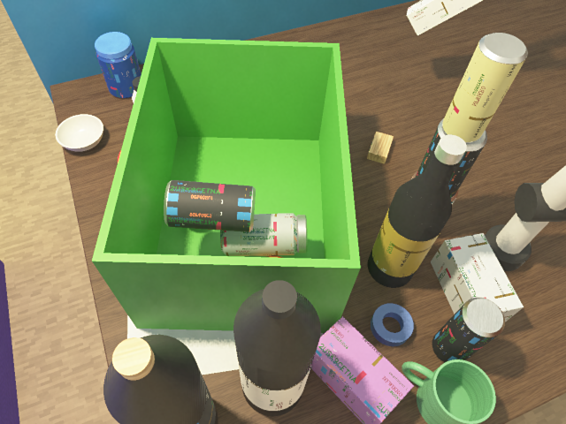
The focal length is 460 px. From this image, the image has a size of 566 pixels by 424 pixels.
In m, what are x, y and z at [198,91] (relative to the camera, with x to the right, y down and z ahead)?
(-0.149, -0.213, 0.809)

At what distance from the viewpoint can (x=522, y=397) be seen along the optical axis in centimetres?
66.0

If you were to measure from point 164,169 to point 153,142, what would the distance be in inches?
3.30

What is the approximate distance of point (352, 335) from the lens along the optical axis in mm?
625

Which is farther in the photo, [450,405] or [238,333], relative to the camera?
[450,405]

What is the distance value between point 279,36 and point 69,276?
939 millimetres

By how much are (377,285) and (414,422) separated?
0.675ft

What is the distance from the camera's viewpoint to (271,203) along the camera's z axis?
2.706 ft

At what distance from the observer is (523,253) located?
0.752 m

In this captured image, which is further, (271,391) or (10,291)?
(10,291)

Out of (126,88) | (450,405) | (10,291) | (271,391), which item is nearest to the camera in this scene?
(271,391)

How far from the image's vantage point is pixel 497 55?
504mm

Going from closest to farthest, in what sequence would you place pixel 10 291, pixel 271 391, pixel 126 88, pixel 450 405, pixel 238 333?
pixel 238 333
pixel 271 391
pixel 450 405
pixel 126 88
pixel 10 291

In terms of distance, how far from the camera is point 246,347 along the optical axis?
0.440 m

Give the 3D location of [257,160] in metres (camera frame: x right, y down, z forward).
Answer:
(-0.048, -0.099, 0.879)

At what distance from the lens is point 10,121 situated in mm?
1734

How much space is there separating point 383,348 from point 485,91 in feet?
1.267

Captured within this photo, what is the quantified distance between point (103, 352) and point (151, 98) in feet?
2.801

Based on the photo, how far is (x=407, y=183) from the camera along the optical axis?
0.605 m

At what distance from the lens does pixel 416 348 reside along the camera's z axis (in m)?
0.694

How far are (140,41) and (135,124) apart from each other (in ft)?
1.458

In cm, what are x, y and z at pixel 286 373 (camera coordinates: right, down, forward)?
(0.4, 15.6, 44.6)

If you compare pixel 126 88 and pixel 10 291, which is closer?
pixel 126 88
